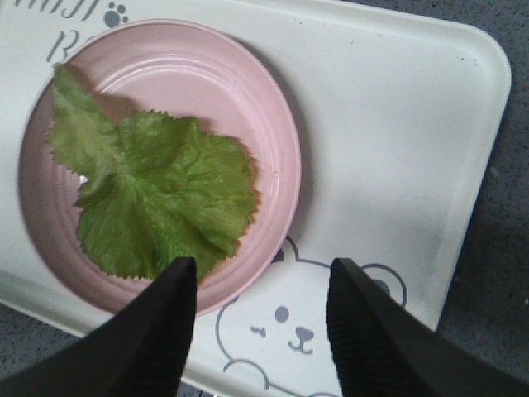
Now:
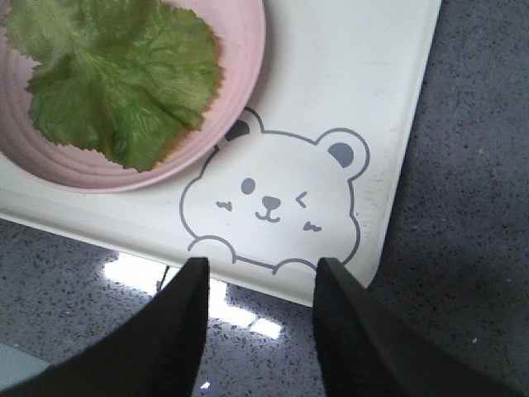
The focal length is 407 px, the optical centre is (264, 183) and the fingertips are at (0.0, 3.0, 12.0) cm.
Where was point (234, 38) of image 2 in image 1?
[270, 162]
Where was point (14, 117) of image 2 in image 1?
[63, 227]
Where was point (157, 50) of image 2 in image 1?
[194, 177]
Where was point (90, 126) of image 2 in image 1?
[132, 253]
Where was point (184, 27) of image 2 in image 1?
[220, 155]
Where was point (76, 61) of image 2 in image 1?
[118, 179]
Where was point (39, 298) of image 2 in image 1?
out of view
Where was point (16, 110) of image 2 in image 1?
[64, 220]
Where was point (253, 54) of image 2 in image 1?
[290, 180]
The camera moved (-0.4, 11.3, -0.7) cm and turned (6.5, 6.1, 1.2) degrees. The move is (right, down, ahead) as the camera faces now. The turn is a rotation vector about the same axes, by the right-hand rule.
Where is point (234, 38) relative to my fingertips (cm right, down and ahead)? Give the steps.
In image 1: (270, 162)
Lens distortion: small
Without the rotation = (270, 162) rotated by (-6.5, -6.1, -1.2) degrees = (227, 209)
Shift in y = 209 - 38 = 171 px
Pixels from centre = 209 - 183 = 26 px
Depth = (focal length * move down - pixels from centre * move ahead) / shift = (407 * 11.3 - 26 * (-0.7)) / 171 = (4599.1 - (-18.2)) / 171 = 4617.3 / 171 = 27.0 cm
Right of the camera = (x - centre x) * depth / focal length = (234 - 264) * 27.0 / 407 = -2.0 cm
Down from the camera = (y - centre y) * depth / focal length = (38 - 183) * 27.0 / 407 = -9.6 cm
From the fingertips = (right, down, depth) - fingertips = (-2.0, -9.6, 27.0) - (0.0, 3.0, 12.0) = (-2.0, -12.6, 15.0) cm
Would the fingertips close on that exact spot? no
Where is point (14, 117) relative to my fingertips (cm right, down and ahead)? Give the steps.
In image 1: (63, 227)
Lens distortion: small
Without the rotation = (63, 227) rotated by (-6.5, -6.1, -1.2) degrees = (3, 284)
Shift in y = 284 - 117 = 167 px
Pixels from centre = 284 - 183 = 101 px
Depth = (focal length * move down - pixels from centre * move ahead) / shift = (407 * 11.3 - 101 * (-0.7)) / 167 = (4599.1 - (-70.7)) / 167 = 4669.8 / 167 = 28.0 cm
Right of the camera: about -17.0 cm
Down from the camera: about -4.5 cm
From the fingertips = (right, down, depth) - fingertips = (-17.0, -4.5, 28.0) - (0.0, 3.0, 12.0) = (-17.0, -7.5, 16.0) cm
Would the fingertips close on that exact spot? no
